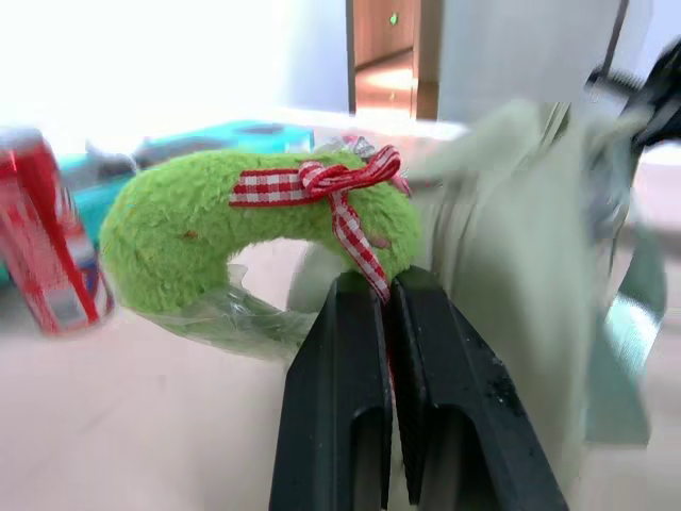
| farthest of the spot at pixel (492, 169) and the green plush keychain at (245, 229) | The spot at pixel (492, 169). |
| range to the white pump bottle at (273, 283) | Not found. |
